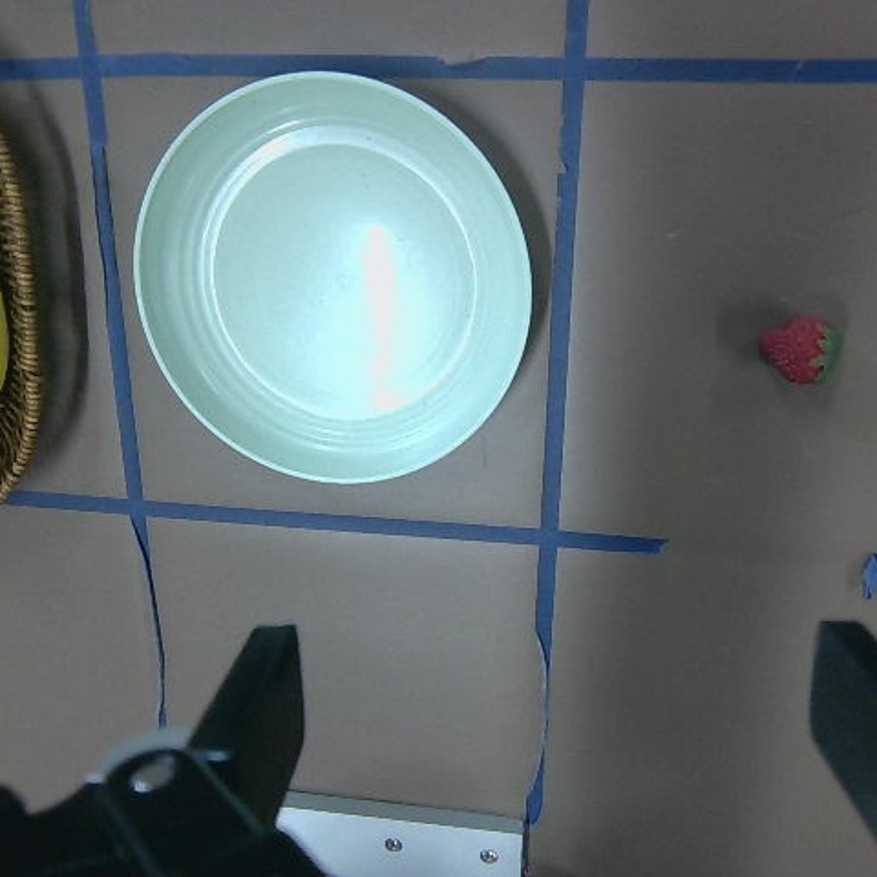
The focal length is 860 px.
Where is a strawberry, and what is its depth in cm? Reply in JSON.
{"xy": [801, 348], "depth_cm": 39.2}
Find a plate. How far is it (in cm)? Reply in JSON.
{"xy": [335, 274], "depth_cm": 42.6}
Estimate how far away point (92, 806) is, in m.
0.10
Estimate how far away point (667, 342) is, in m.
0.42
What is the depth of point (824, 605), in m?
0.46
